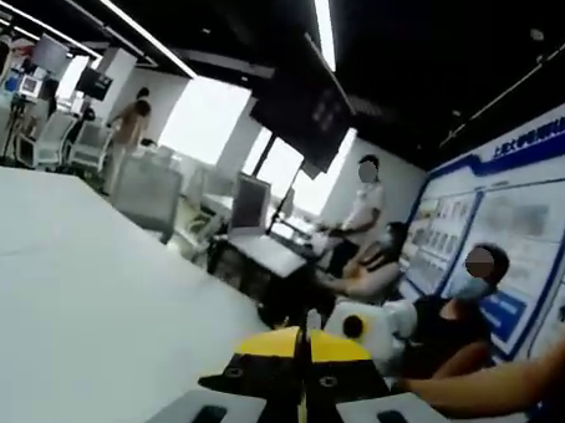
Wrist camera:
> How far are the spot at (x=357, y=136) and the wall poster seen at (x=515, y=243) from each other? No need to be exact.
3.7 meters
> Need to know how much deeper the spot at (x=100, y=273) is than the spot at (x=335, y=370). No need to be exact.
0.4 meters
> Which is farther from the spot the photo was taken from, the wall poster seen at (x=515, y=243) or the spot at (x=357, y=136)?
The spot at (x=357, y=136)
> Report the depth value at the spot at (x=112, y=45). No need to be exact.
4.3 meters
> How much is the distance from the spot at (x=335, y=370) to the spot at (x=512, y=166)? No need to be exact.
2.4 meters
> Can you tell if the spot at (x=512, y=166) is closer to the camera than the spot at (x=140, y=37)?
Yep
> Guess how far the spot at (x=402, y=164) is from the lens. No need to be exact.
4.3 meters
